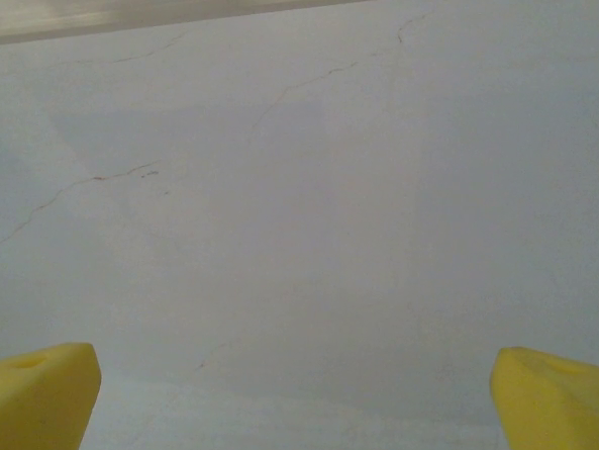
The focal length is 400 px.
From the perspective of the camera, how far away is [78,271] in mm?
218

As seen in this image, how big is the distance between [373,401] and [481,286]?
7.0cm

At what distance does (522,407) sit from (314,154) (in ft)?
0.61

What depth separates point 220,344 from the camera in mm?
178

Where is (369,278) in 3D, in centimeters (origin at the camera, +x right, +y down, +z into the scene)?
(3.3, 2.5, 18.8)

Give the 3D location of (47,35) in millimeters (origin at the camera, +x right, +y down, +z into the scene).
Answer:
(-280, -211, 429)

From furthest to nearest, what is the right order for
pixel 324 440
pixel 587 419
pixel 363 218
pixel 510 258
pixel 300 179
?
pixel 300 179 → pixel 363 218 → pixel 510 258 → pixel 324 440 → pixel 587 419

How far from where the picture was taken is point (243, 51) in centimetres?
34.4

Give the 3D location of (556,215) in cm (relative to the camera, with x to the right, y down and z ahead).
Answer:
(12.4, -0.4, 19.3)

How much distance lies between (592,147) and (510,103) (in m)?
0.05

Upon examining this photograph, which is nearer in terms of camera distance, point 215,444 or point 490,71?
point 215,444

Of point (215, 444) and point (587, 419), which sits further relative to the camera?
point (215, 444)

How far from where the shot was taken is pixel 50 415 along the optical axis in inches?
3.01

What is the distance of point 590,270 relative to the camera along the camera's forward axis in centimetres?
17.3

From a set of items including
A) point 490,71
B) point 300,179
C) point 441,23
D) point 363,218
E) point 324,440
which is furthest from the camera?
point 441,23

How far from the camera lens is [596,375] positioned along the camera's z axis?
0.252 feet

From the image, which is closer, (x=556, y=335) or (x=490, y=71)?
(x=556, y=335)

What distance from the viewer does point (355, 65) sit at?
0.30 m

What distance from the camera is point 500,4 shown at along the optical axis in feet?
1.06

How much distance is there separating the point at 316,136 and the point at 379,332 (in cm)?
13.7

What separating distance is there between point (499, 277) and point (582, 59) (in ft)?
0.61

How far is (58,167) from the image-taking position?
0.28m
